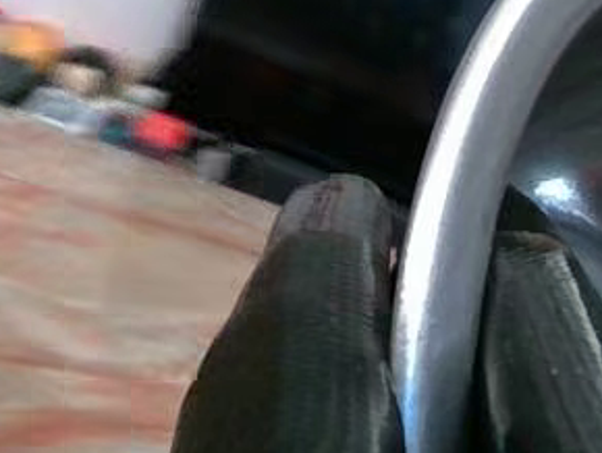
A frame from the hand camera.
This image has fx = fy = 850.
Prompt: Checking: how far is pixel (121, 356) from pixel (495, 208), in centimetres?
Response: 44.0

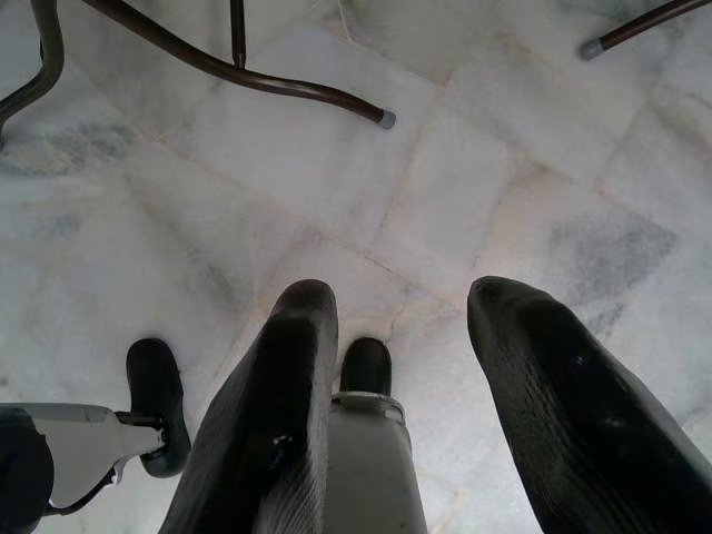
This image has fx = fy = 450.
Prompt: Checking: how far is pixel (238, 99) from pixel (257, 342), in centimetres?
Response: 70.6

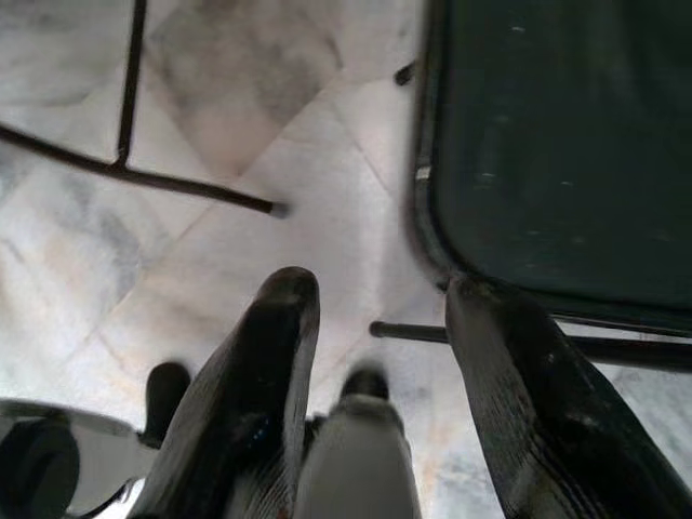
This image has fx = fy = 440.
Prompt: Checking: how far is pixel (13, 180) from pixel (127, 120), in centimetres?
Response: 32.8

